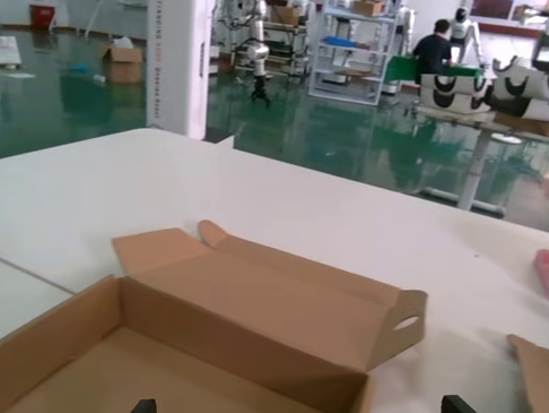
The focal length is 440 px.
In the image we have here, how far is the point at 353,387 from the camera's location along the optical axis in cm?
33.5

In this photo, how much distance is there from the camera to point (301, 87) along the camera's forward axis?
7091 mm

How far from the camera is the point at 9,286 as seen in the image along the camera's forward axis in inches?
18.30

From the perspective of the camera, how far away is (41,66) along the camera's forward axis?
20.223 feet

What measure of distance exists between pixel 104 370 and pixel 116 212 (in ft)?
1.088

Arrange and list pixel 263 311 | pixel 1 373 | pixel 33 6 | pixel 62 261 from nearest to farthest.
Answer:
pixel 1 373 → pixel 263 311 → pixel 62 261 → pixel 33 6

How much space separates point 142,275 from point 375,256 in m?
0.332

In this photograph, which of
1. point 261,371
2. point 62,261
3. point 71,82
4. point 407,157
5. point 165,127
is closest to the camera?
point 261,371

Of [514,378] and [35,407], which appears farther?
[514,378]

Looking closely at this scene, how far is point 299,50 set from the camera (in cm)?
694.6

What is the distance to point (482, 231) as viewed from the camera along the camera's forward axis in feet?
2.416

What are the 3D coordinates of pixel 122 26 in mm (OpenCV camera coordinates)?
(-2396, -2828, 7159)

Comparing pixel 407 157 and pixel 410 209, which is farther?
pixel 407 157

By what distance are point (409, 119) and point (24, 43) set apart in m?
5.873

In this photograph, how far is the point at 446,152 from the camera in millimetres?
4872

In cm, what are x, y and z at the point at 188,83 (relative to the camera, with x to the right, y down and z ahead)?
(-53.4, -75.9, 279.3)

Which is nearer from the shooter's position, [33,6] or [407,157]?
[407,157]

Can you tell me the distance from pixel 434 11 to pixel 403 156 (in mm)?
3169

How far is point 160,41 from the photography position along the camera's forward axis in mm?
2759

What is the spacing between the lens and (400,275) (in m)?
0.577

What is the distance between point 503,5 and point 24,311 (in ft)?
23.696

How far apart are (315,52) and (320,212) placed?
255.93 inches

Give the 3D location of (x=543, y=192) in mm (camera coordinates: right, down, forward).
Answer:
(2449, -123, 3951)
